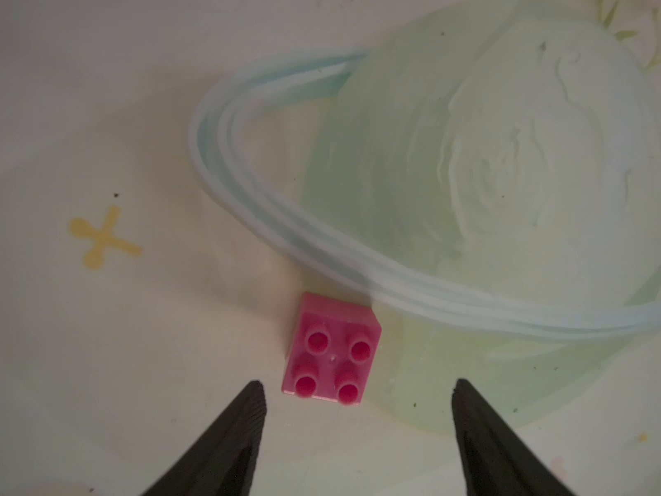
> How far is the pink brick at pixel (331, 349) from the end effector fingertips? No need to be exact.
I estimate 2 centimeters.
